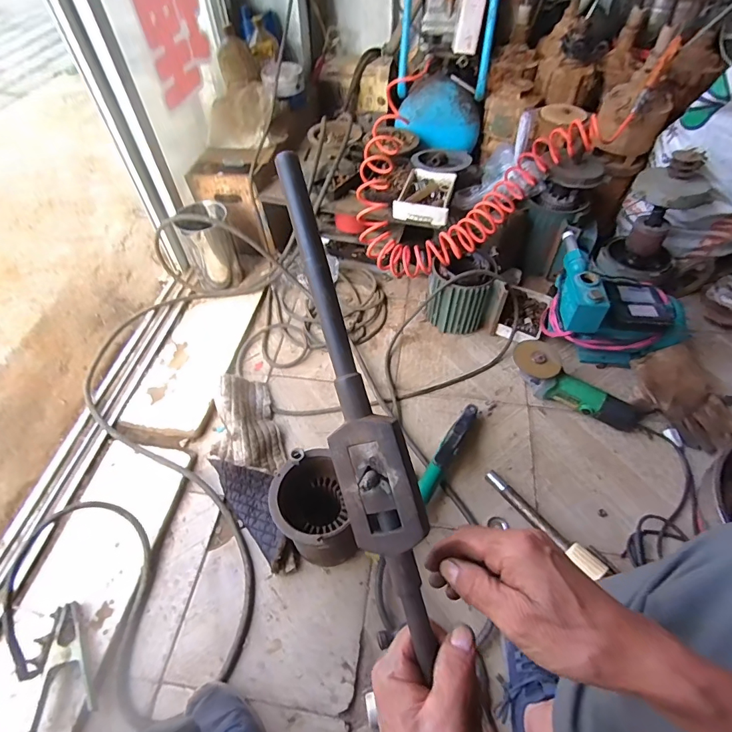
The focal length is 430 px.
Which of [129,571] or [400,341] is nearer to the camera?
[129,571]

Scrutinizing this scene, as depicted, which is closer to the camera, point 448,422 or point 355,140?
point 448,422

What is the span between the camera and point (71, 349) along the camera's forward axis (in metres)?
1.027

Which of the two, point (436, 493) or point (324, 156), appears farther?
point (324, 156)

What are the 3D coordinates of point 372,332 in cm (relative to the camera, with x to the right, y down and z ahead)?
(1.7, -8.8, 112.1)

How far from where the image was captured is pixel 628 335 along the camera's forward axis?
37.68 inches

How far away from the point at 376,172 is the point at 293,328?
0.455 meters

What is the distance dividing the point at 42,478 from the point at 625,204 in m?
1.597

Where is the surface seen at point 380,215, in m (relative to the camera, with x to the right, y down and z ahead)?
(0.037, -0.369, 1.056)

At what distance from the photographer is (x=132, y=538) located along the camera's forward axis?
80.4 centimetres

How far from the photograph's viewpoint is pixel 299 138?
1264mm

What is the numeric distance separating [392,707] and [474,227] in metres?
0.956

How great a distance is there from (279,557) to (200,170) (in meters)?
1.006

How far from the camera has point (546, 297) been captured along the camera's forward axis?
3.753 feet

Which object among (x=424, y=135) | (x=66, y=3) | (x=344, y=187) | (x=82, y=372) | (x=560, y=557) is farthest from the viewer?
(x=424, y=135)

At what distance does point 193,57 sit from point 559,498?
1.363 m

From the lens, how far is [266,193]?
1.144 metres

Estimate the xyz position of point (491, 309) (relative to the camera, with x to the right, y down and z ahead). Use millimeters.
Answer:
(310, -139, 1059)

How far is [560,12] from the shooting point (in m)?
1.359

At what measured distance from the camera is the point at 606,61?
1.339 m

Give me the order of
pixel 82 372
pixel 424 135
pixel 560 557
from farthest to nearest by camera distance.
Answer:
1. pixel 424 135
2. pixel 82 372
3. pixel 560 557

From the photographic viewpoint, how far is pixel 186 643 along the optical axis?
2.314ft

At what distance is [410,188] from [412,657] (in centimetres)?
101.4
